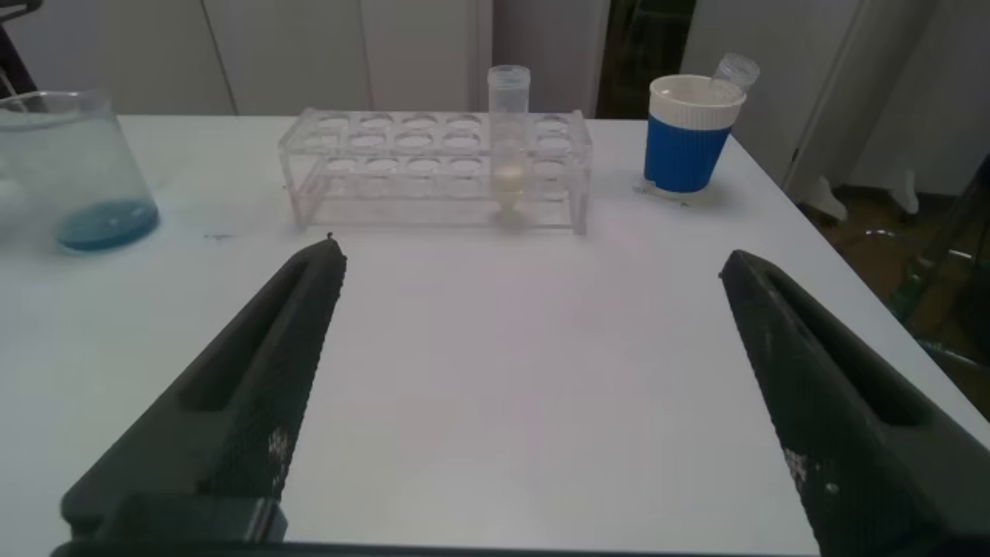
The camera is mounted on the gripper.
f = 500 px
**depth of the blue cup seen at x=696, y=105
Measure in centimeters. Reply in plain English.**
The distance from the camera to the blue cup seen at x=696, y=105 is 39.4 centimeters.

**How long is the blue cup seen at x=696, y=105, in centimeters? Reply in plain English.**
The overall length of the blue cup seen at x=696, y=105 works out to 10.3 centimeters.

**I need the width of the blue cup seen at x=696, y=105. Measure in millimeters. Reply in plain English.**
Side to side, the width of the blue cup seen at x=696, y=105 is about 63 millimeters.

